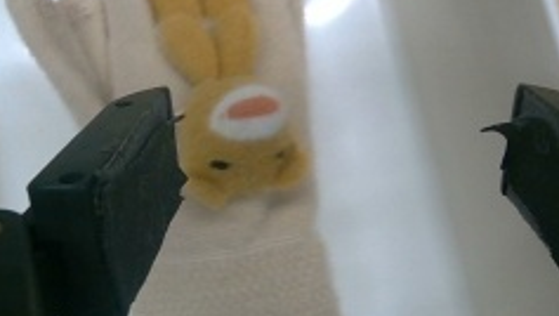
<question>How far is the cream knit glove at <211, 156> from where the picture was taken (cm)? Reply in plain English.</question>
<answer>The camera is separated from the cream knit glove at <211, 156> by 19.1 centimeters.</answer>
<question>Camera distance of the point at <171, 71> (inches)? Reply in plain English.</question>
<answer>The camera is separated from the point at <171, 71> by 8.1 inches.</answer>
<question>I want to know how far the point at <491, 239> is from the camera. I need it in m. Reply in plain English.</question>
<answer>Measured from the camera, the point at <491, 239> is 0.220 meters away.</answer>
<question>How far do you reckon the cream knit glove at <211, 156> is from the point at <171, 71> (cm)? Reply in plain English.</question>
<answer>As the crow flies, the cream knit glove at <211, 156> to the point at <171, 71> is 4.1 centimeters.</answer>
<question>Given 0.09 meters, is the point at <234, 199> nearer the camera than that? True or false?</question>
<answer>False.</answer>
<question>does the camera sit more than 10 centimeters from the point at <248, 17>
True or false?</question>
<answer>True.</answer>
